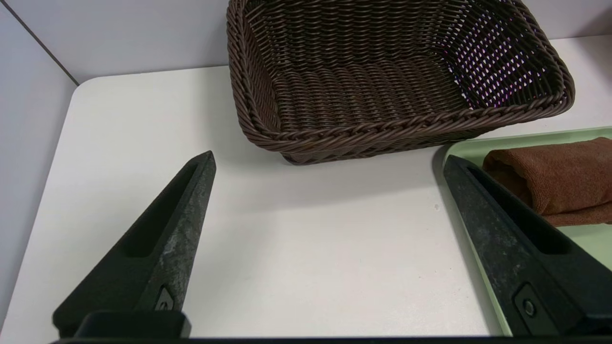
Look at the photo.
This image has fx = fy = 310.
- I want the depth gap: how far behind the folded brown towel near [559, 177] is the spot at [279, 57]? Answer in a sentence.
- The front-to-back separation from the folded brown towel near [559, 177] back to the spot at [279, 57] is 11.0 centimeters.
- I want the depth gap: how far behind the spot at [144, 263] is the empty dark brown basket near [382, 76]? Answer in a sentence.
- The front-to-back separation from the spot at [144, 263] back to the empty dark brown basket near [382, 76] is 31.6 centimeters.
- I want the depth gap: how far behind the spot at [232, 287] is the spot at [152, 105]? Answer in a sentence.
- The front-to-back separation from the spot at [232, 287] back to the spot at [152, 105] is 10.0 centimeters.
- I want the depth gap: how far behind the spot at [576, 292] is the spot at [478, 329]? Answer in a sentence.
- The front-to-back separation from the spot at [576, 292] back to the spot at [478, 329] is 19.9 centimeters.
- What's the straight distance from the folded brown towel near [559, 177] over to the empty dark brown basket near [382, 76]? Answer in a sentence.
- The direct distance between the folded brown towel near [559, 177] and the empty dark brown basket near [382, 76] works out to 21.5 centimeters.
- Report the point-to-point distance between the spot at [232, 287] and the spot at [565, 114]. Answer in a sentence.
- In the real scene, the spot at [232, 287] and the spot at [565, 114] are separated by 43.7 centimeters, point to point.
